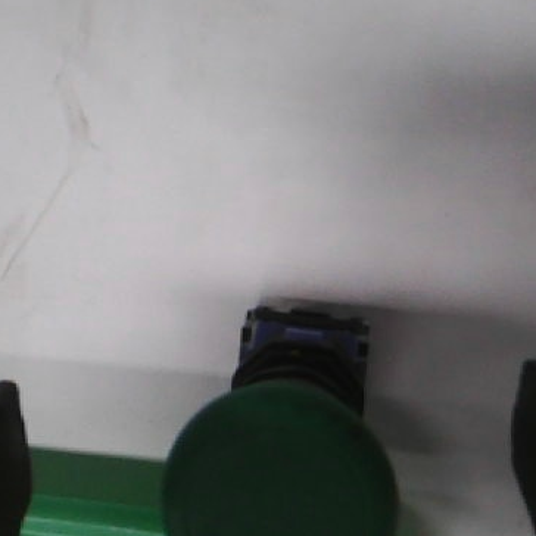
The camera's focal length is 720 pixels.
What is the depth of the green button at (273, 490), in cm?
12.2
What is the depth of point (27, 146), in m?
0.203
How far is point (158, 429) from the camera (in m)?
0.199
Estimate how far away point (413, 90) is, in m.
0.191
